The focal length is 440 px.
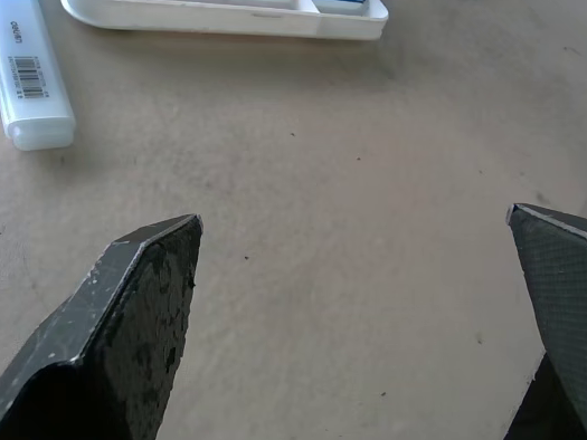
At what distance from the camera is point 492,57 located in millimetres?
349

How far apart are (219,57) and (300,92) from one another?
0.04 metres

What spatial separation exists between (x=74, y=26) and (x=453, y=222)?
20.2 cm

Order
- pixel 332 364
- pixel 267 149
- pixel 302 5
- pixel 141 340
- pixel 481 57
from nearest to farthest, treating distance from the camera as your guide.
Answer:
pixel 141 340
pixel 332 364
pixel 267 149
pixel 302 5
pixel 481 57

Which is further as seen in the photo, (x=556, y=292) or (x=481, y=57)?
(x=481, y=57)

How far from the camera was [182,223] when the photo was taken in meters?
0.09

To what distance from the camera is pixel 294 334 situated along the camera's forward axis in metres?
0.16

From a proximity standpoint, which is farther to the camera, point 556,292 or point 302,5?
point 302,5

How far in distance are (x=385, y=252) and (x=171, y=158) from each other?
0.329 ft

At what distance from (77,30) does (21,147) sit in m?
0.07

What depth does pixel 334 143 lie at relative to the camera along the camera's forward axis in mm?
222

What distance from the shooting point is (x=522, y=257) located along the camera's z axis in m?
0.09

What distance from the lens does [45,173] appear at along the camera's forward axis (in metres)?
0.16

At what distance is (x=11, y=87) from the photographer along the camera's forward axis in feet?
0.53

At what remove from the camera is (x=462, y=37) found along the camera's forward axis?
344 millimetres

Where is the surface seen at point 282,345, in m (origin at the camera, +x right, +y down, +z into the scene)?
(-0.004, 0.044, 0.158)

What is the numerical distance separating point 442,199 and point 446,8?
21.4cm

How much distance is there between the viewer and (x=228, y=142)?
0.640ft

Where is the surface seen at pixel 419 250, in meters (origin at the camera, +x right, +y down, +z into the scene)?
(0.060, 0.015, 0.209)

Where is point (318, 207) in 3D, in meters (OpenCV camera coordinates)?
(0.011, -0.006, 0.197)

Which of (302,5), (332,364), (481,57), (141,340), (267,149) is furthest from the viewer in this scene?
(481,57)

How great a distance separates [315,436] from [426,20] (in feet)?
1.01

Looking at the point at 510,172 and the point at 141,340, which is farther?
the point at 510,172
